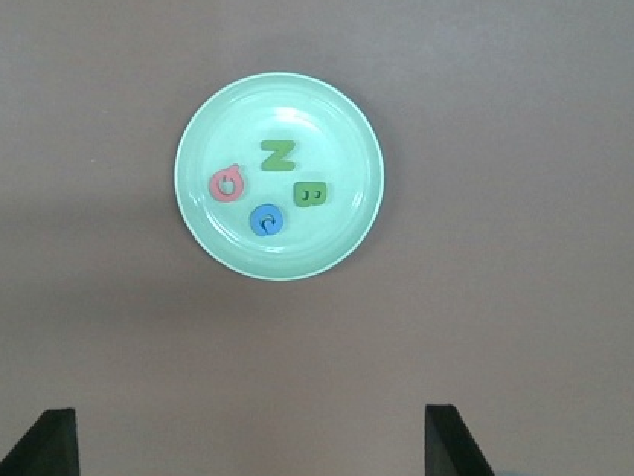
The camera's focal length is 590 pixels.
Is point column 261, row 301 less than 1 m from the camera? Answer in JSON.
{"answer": true}
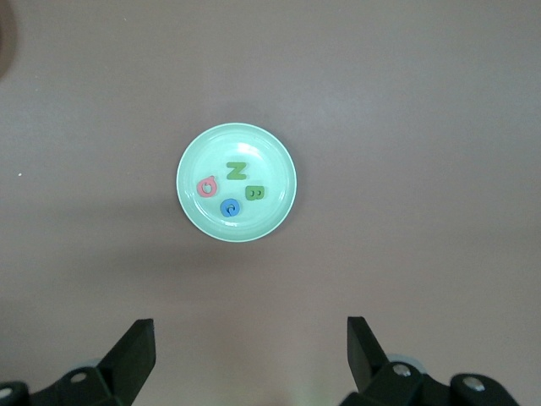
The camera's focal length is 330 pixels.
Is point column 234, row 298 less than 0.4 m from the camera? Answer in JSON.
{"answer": false}
